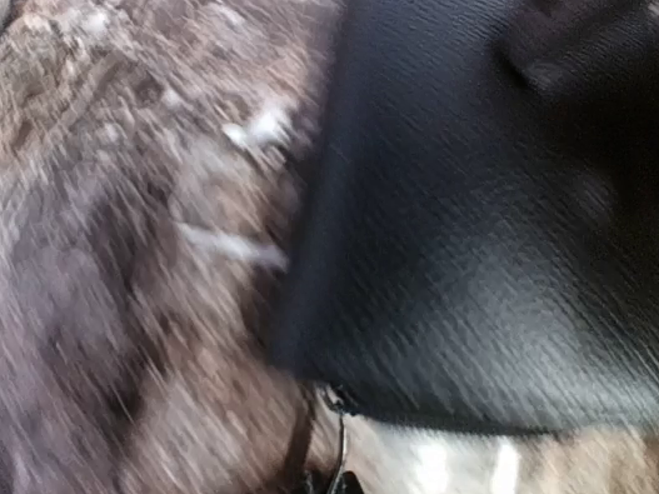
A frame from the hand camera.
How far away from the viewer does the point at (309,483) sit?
~3.2 in

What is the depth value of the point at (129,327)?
~3.9 in

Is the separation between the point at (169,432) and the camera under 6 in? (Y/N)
Y

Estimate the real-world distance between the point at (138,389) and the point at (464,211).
~3.6 in

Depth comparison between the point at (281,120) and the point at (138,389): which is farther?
the point at (281,120)

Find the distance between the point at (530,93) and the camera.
~4.2 in

